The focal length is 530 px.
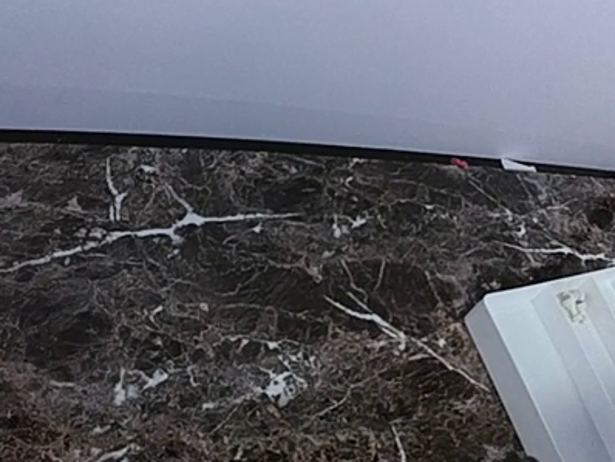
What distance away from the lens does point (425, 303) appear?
0.481 m

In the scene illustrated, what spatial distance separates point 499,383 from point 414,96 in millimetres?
320

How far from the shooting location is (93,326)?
0.367 m

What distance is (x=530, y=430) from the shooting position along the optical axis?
0.405m

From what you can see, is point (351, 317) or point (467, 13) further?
point (467, 13)

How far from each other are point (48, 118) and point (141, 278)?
0.199 m

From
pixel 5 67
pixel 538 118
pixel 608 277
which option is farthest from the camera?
pixel 538 118

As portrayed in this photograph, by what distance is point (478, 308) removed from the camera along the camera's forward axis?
18.29 inches

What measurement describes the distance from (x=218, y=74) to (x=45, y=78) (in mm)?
165

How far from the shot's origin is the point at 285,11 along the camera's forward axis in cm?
44.6

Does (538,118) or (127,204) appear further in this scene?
(538,118)

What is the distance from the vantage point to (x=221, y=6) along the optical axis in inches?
16.81

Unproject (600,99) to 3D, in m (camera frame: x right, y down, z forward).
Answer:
(0.408, -0.183, 0.649)

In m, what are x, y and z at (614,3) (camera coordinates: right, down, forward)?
(0.356, -0.266, 0.509)

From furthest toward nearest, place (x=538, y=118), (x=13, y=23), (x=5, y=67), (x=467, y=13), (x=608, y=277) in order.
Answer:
(x=538, y=118)
(x=608, y=277)
(x=467, y=13)
(x=5, y=67)
(x=13, y=23)

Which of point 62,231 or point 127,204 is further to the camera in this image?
point 127,204

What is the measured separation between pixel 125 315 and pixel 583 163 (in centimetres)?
72.0

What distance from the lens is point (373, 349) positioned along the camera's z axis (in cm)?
43.3

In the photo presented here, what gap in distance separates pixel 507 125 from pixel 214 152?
0.385m

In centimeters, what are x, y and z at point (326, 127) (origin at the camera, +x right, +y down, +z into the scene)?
(2.1, -11.4, 57.9)

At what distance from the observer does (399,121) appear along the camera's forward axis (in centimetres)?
59.9

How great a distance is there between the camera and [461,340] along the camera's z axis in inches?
18.45

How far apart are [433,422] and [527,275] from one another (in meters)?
0.228
